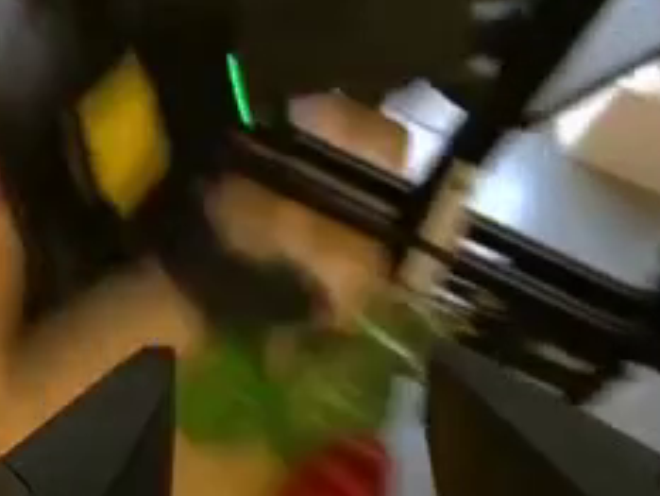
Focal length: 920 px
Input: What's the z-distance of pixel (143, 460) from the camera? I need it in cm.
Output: About 7.7 centimeters
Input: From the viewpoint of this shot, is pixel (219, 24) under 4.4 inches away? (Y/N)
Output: N
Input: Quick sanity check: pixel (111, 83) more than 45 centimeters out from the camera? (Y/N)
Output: N
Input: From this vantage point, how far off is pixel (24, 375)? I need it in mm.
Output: About 579 millimeters
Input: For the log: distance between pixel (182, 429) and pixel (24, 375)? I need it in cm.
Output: About 11.7 centimeters
